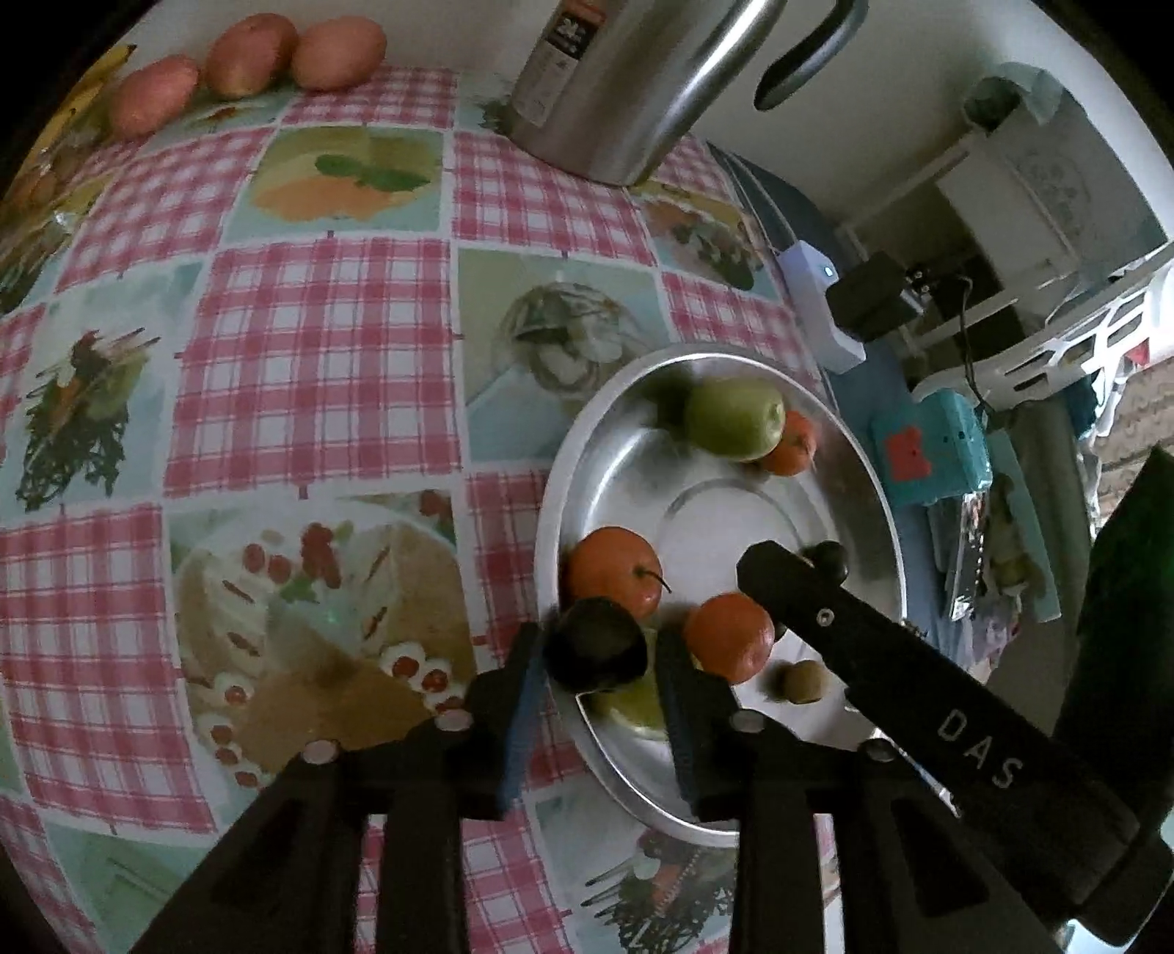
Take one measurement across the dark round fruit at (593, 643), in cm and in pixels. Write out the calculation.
True size ~ 2.6 cm
Edge pixels: (586, 598), (601, 689)
Size in pixels = sqrt((601 - 586)**2 + (689 - 598)**2) = 92 px
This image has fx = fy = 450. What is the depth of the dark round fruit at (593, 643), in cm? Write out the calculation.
Depth = focal length * true size / size in pixels = 450 * 2.6 / 92 = 12.7 cm
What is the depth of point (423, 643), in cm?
14.7
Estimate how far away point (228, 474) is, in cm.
12.5
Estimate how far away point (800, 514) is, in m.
0.25
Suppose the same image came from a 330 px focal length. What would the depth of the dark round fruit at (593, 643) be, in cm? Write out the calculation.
Depth = focal length * true size / size in pixels = 330 * 2.6 / 92 = 9.3 cm
